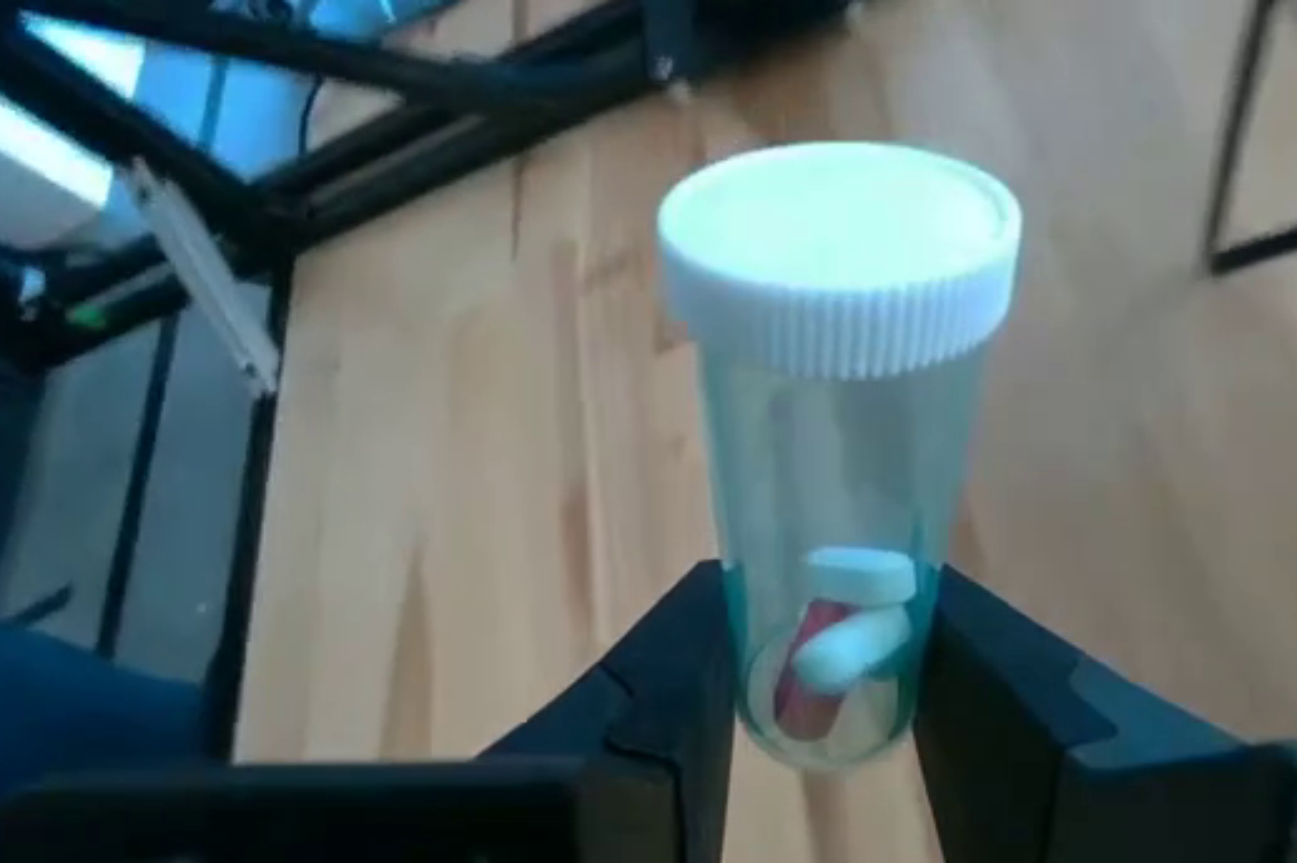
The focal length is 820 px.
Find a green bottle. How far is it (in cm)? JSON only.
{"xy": [834, 477], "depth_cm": 6.9}
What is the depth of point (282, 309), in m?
0.551
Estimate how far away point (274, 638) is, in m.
0.445
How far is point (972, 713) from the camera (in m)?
0.075
